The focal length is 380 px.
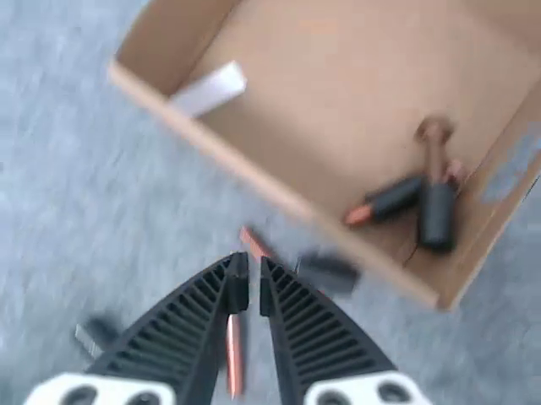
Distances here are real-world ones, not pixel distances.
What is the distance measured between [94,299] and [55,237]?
0.045 m

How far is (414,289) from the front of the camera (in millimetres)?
164

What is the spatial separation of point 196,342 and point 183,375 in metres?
0.011

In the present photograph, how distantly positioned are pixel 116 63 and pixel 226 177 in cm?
8.6

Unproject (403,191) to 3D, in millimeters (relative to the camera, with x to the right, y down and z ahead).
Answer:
(72, -7, 219)

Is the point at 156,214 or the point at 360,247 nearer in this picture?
the point at 360,247

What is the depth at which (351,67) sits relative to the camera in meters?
0.245

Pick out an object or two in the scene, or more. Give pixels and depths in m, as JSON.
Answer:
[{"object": "copper bolt", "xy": [232, 354], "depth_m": 0.218}, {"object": "loose sleeve", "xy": [326, 272], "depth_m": 0.216}, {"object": "white strip", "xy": [210, 89], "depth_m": 0.243}]

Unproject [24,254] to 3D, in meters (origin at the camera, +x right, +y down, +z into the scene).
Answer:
(-0.155, 0.032, 0.233)

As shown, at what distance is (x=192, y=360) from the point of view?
0.083 metres

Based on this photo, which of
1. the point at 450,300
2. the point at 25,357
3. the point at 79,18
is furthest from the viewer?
the point at 79,18

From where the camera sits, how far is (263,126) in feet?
0.789

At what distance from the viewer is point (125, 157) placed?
24.0cm

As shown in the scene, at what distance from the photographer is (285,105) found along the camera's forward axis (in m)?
0.242

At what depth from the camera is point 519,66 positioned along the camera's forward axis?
24.6 cm

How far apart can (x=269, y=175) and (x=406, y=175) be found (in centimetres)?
8.5

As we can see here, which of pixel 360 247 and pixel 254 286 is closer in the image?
pixel 360 247

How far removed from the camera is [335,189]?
9.28 inches
